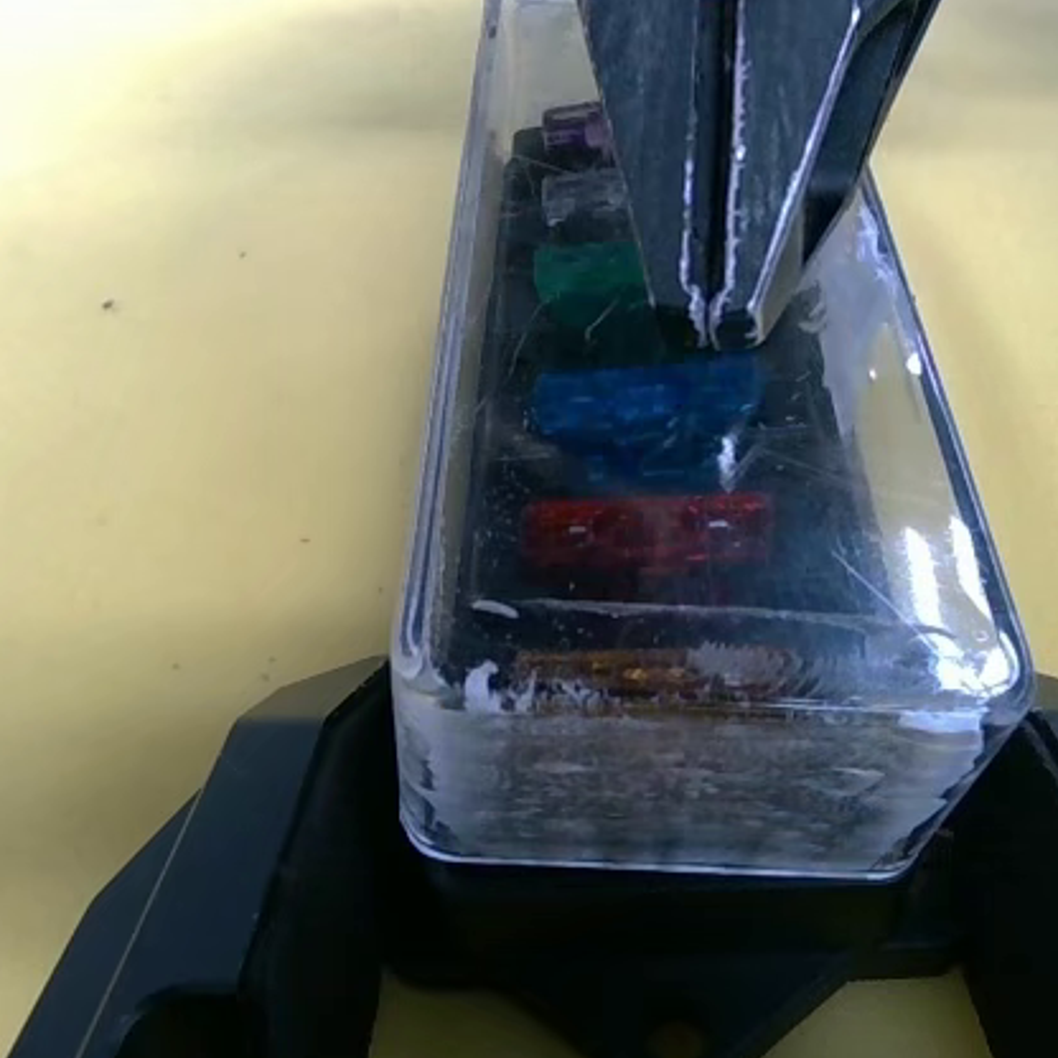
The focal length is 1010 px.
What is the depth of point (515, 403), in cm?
7.7
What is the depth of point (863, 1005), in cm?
8.2
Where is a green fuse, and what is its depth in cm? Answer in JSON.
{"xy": [588, 283], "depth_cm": 8.0}
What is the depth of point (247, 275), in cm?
15.4
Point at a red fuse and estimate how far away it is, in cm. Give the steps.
Position in the image: (654, 537)
Endpoints: (522, 540), (768, 532)
Size in the image = sqrt((768 - 522)^2 + (540 - 532)^2) = 246 px
Physical size ≈ 1.7 cm
Distance from the camera = focal length * physical size / size in the image = 1010 * 1.7 / 246 = 7.0 cm
